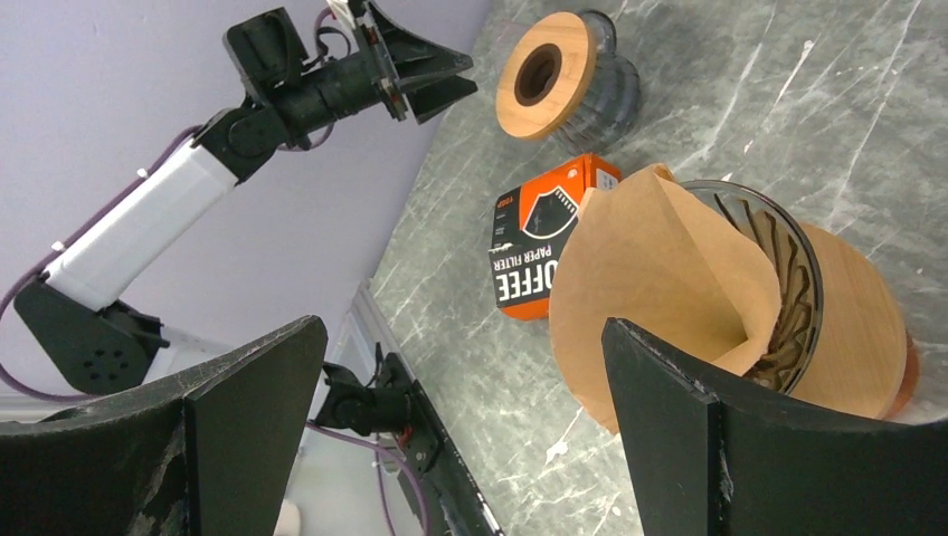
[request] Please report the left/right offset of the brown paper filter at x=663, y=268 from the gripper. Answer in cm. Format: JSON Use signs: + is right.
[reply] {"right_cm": 9.4}
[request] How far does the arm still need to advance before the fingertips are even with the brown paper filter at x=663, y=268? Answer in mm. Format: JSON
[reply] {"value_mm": 70}
